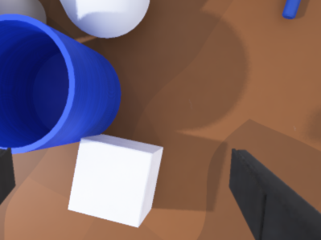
[INFO] lens-to-mug at pixel 27,86 distance (inches): 10
[INFO] shallower of the surface at 81,1 and the surface at 42,119: surface at 81,1
[INFO] more distant of the surface at 122,166 / the surface at 174,64: surface at 174,64
[INFO] the surface at 159,172 camera range (inches): 10
[INFO] the block at pixel 115,178 depth (from camera) (inches): 9
[INFO] Euclidean the surface at 159,172–the mug at pixel 27,86 (inches): 5
